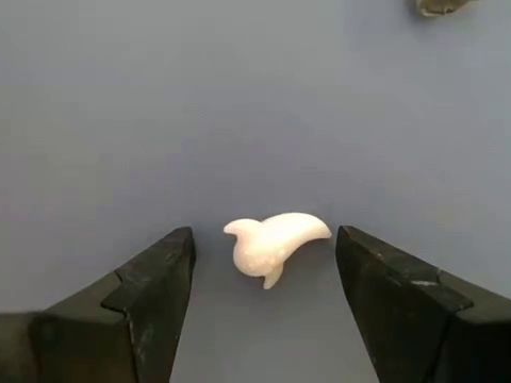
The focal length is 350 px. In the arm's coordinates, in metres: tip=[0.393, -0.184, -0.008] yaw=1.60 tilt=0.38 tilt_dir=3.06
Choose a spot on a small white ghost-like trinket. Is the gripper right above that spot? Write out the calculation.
Small white ghost-like trinket: pixel (270, 238)
Where the gripper would land: (263, 248)
Gap right in the picture: about 0.001 m
Gap up in the picture: about 0.004 m
Picture right, in the arm's axes = (cos(yaw), sin(yaw)) = (cos(1.60), sin(1.60)) = (-0.029, 1.000)
Picture up, in the arm's axes = (-sin(yaw), cos(yaw)) = (-1.000, -0.029)
Move = gap right * picture right + gap up * picture up = 0.001 * (-0.029, 1.000) + 0.004 * (-1.000, -0.029) = (-0.004, 0.001) m
Target = tip + move = (0.393, -0.184) + (-0.004, 0.001) = (0.389, -0.183) m
Distance to move = sqrt((-0.004)^2 + 0.001^2) = 0.004 m
Lined up (within 0.02 m)? 0.004 < 0.02, so yes
